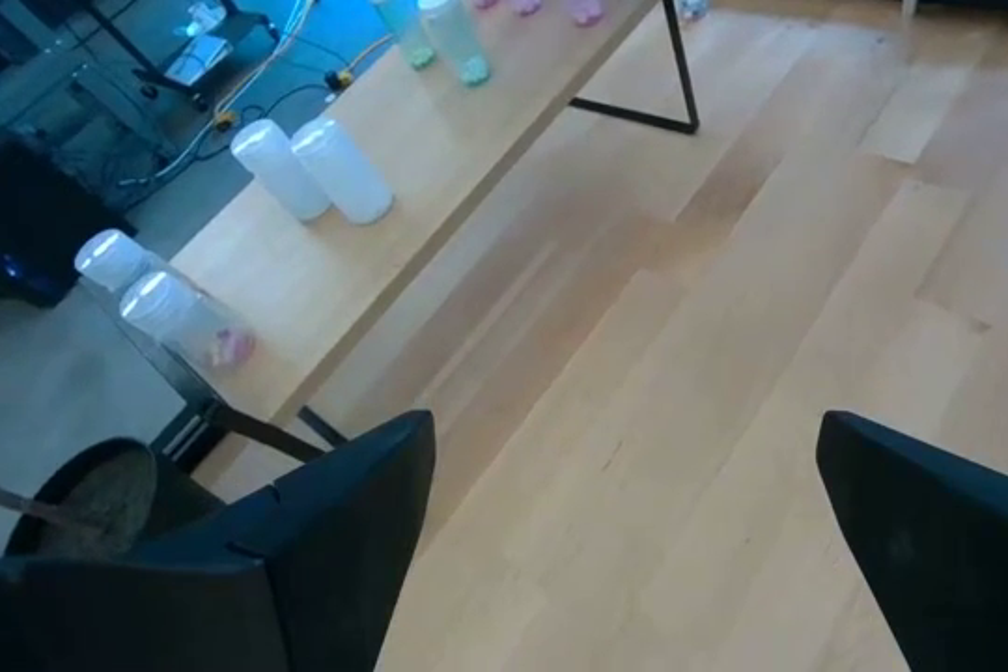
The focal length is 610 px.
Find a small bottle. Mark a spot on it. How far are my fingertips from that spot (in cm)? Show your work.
Where the fingertips would meet: pixel (625, 447), depth ≈ 11.0 cm
Small bottle: pixel (333, 159), depth ≈ 35.3 cm
Ahead = object depth - fingertip depth = 35.3 - 11.0 = 24.3 cm
Right of the fingertips ≈ -14.9 cm
Down from the fingertips ≈ -12.6 cm
Straight-line distance = √(ahead² + right² + down²) = √(24.3² + (-14.9)² + (-12.6)²) = 31.2 cm
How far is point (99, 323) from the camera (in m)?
2.18
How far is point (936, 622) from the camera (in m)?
0.08
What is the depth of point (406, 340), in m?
0.53
